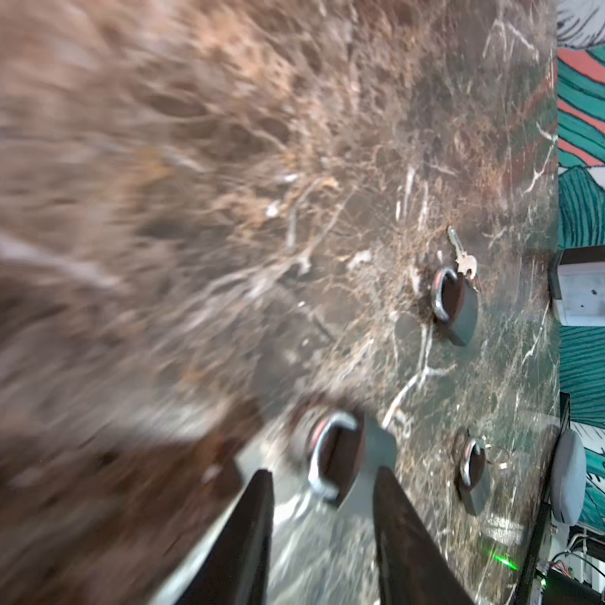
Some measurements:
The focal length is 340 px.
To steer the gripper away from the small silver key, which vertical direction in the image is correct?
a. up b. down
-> b
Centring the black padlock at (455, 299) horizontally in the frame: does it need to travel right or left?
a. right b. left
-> b
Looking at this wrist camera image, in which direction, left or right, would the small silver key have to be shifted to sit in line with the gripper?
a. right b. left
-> b
